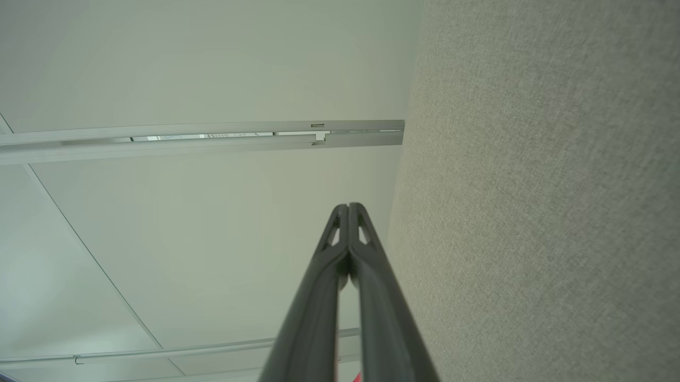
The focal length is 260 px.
The camera sees the point at (625,132) at a depth of 0.117 metres.
distance from the point at (622,134) to the point at (542,181) is roughly 0.051 metres
The point at (542,181) has a depth from the camera of 0.165 metres.
